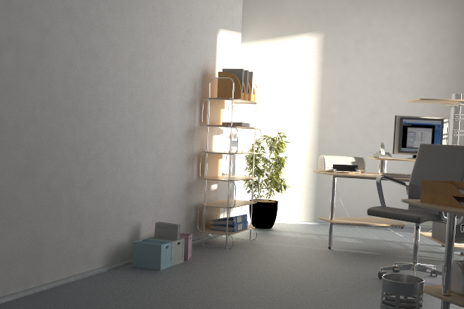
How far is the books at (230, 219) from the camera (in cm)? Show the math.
Endpoints: (211, 224), (247, 218)
True size ≈ 35.4 cm
Size in the image = √((247 - 211)² + (224 - 218)²) = 36 px
Focal length ≈ 620 px
Distance = focal length · true size / size in the image = 620 · 35.4 / 36 = 609.7 cm
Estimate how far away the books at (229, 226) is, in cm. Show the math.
Endpoints: (211, 225), (247, 227)
True size ≈ 35.0 cm
Size in the image = √((247 - 211)² + (227 - 225)²) = 36 px
Distance = focal length · true size / size in the image = 620 · 35.0 / 36 = 602.8 cm
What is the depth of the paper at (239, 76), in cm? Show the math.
Endpoints: (223, 68), (241, 91)
True size ≈ 28.1 cm
Size in the image = √((241 - 223)² + (91 - 68)²) = 29 px
Distance = focal length · true size / size in the image = 620 · 28.1 / 29 = 600.8 cm
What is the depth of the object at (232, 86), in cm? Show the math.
Endpoints: (235, 69), (235, 99)
True size ≈ 28.3 cm
Size in the image = 99 - 69 = 30 px
Distance = focal length · true size / size in the image = 620 · 28.3 / 30 = 584.9 cm
